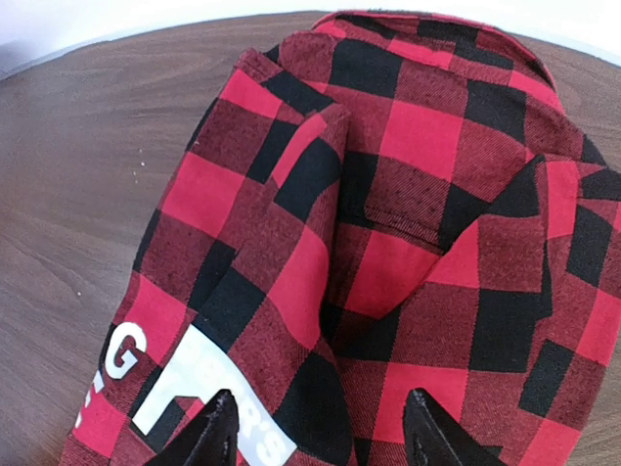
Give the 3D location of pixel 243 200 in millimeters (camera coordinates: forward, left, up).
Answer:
(178, 37, 18)

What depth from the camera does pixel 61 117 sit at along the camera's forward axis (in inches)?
9.63

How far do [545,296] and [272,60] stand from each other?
0.208 meters

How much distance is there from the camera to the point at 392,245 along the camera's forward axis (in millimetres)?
158

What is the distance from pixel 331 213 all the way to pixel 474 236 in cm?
7.1

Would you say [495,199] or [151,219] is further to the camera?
[151,219]

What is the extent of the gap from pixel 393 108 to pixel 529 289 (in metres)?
0.119

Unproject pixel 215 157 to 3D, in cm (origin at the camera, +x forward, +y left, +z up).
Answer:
(18.6, 5.6, 4.4)

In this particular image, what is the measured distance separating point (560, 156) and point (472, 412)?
14.7cm

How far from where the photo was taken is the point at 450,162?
158 mm

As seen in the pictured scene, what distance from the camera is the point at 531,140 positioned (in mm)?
155

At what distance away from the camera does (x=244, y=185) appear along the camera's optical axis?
0.180m

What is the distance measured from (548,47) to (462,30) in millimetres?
85

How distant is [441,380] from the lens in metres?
0.134

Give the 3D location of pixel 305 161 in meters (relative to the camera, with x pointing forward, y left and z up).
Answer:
(0.155, 0.002, 0.034)

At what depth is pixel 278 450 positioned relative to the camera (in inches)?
4.70

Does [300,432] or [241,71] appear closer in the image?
[300,432]

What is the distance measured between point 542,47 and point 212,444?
30.7 cm

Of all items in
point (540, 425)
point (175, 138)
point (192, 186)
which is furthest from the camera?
point (175, 138)

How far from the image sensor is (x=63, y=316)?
188 millimetres

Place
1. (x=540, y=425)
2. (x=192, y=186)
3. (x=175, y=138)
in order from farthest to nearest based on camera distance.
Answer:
(x=175, y=138) > (x=192, y=186) > (x=540, y=425)

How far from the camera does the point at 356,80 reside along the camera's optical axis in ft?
0.578

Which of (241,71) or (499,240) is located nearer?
(499,240)
